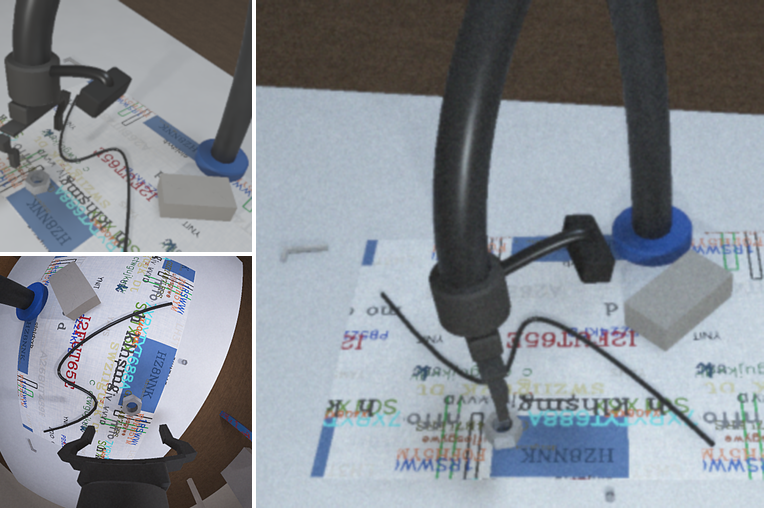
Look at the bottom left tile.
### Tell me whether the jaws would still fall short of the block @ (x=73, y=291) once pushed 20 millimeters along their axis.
yep

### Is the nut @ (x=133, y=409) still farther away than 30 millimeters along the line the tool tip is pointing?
yep

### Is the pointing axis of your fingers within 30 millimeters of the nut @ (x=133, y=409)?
yep

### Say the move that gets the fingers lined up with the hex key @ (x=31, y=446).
left 319 millimeters, then down 167 millimeters

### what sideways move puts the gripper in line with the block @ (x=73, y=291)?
left 83 millimeters

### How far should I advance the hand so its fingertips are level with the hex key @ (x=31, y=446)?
49 millimeters

